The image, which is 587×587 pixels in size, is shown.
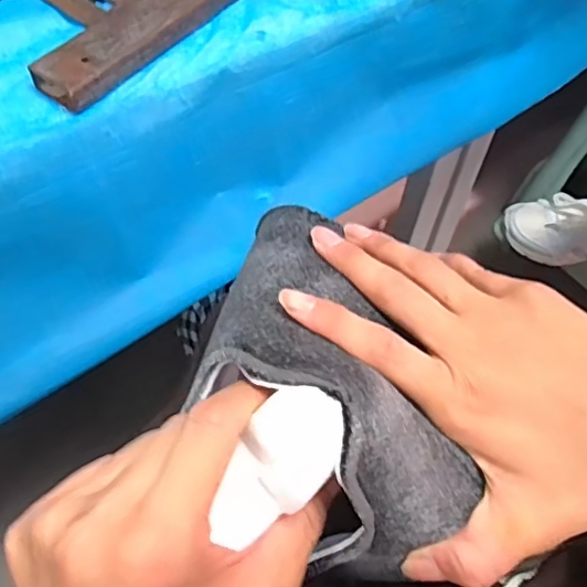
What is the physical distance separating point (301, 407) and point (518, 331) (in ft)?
0.32

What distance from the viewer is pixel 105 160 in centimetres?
39.7

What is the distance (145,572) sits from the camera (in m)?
0.20

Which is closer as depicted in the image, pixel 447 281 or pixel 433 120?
pixel 447 281

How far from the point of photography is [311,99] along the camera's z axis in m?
0.47

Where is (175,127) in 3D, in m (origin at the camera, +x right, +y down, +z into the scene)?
(-0.079, -0.112, 0.416)

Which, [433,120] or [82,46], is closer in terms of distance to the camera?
[82,46]

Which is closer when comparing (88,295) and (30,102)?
(30,102)

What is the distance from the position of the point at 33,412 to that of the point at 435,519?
970mm

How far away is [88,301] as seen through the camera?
17.75 inches

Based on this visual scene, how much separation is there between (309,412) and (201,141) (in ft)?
0.85

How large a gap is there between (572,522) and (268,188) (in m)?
0.33

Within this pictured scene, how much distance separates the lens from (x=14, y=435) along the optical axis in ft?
3.52

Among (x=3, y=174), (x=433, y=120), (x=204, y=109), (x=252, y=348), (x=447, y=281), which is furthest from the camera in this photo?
(x=433, y=120)

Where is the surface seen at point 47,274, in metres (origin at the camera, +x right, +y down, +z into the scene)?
(-0.163, -0.015, 0.427)

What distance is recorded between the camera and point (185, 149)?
0.43 meters

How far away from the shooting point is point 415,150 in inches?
23.30

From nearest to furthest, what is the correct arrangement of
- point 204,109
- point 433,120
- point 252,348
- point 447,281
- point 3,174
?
1. point 252,348
2. point 447,281
3. point 3,174
4. point 204,109
5. point 433,120

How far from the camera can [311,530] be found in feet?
0.82

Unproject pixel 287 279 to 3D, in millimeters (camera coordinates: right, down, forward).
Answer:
(-3, -7, 292)

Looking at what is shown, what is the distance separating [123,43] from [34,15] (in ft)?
0.28

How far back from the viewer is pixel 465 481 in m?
0.26
